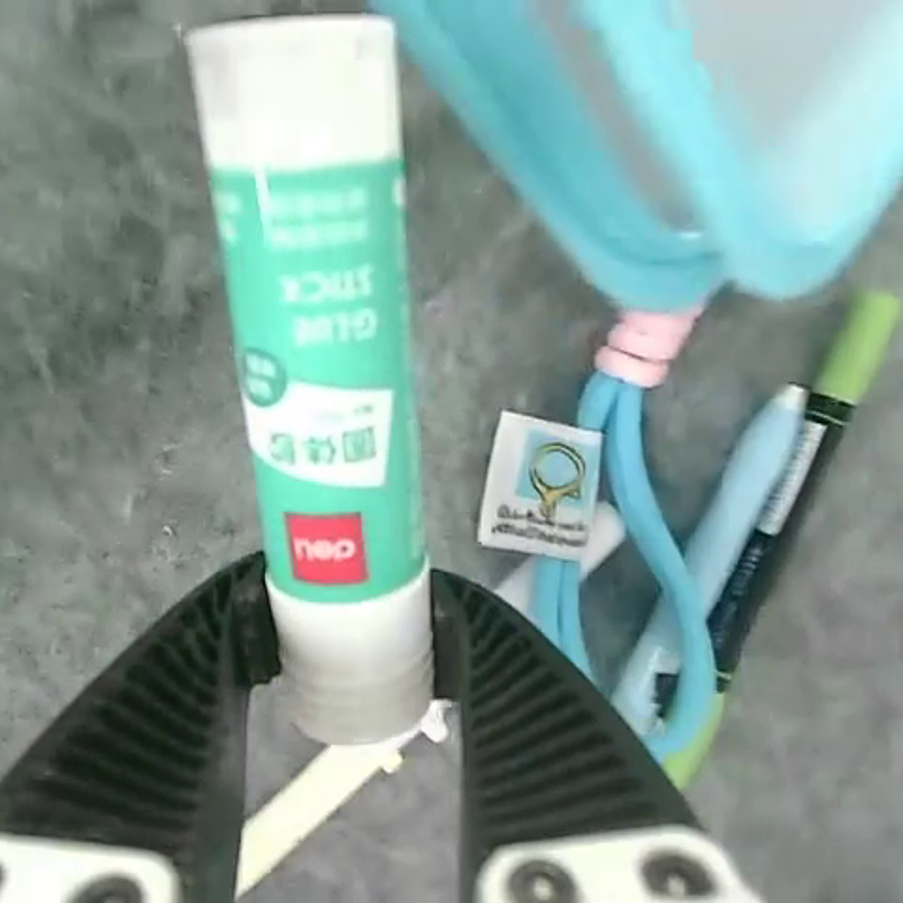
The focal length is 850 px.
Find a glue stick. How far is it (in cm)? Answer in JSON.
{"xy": [298, 93], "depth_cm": 8.7}
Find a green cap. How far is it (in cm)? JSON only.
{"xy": [856, 352], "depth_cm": 19.2}
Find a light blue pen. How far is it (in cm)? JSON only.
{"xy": [760, 456], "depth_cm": 19.6}
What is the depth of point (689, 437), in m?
0.200
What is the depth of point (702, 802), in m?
0.223
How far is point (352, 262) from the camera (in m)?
0.095
